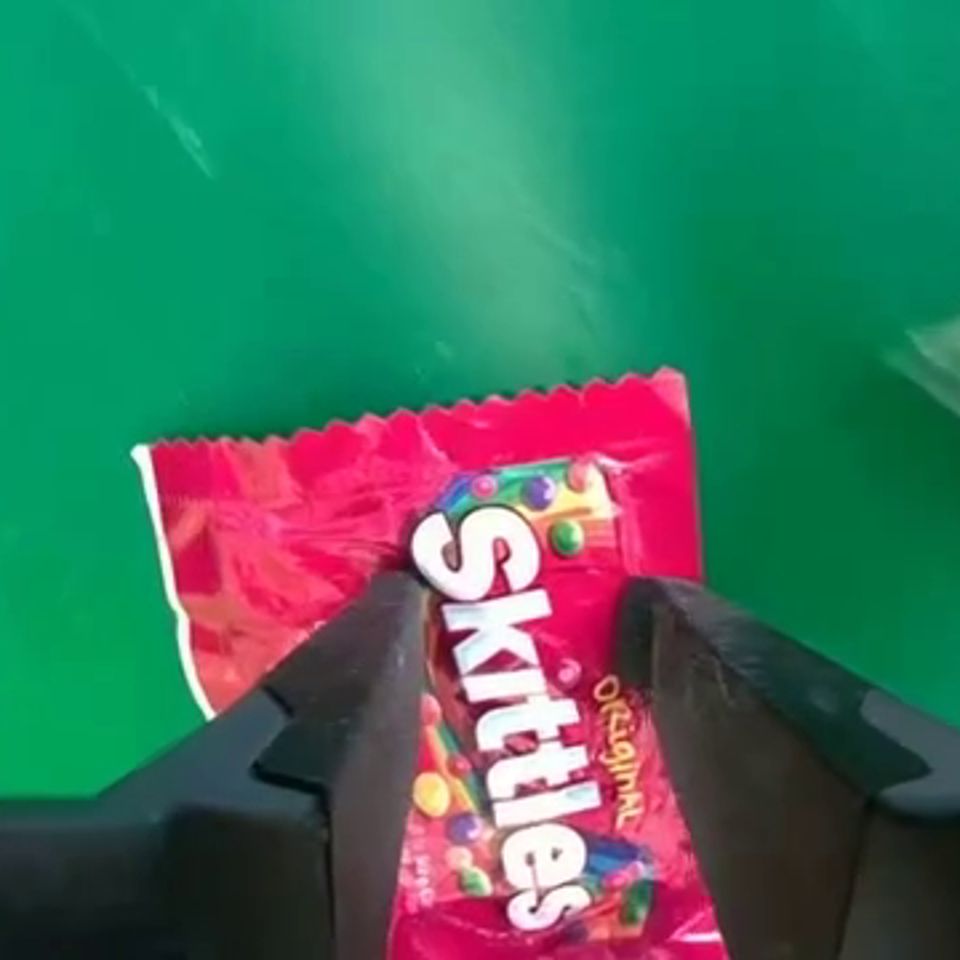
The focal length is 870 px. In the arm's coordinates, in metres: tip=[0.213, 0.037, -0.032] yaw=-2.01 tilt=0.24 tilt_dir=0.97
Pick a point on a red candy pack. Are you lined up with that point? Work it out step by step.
Red candy pack: at (521, 494)
Going straight down, the gripper lands at: (557, 621)
Error right in the image ≈ -0.005 m
Error up in the image ≈ 0.017 m
Image right, in the arm's axes = (cos(yaw), sin(yaw)) = (cos(-2.01), sin(-2.01)) = (-0.425, -0.905)
Image up, in the arm's axes = (-sin(yaw), cos(yaw)) = (0.905, -0.425)
Move = error right × image right + error up × image up = -0.005 × (-0.425, -0.905) + 0.017 × (0.905, -0.425) = (0.018, -0.003) m
Target = tip + move = (0.213, 0.037) + (0.018, -0.003) = (0.231, 0.034) m
Distance to move = √(0.018² + (-0.003)²) = 0.018 m
Lined up (within 0.02 m)? 0.018 < 0.02, so yes
